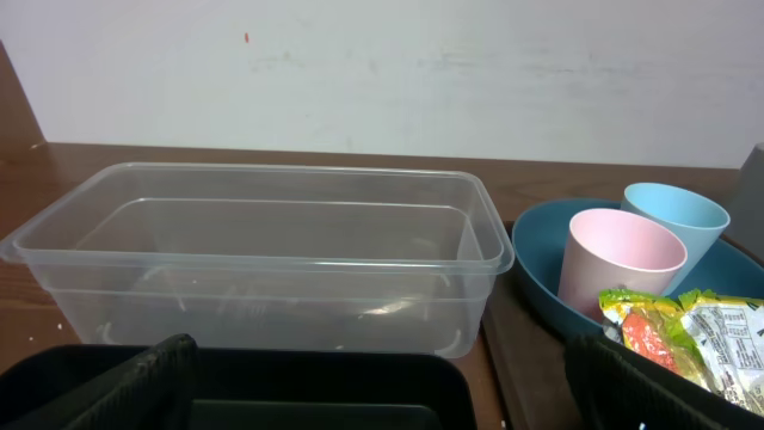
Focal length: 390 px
Query: Which is the shorter reach from the fingertips, the plate at (728, 274) or the pink cup at (624, 252)? Answer in a sentence.
Result: It would be the pink cup.
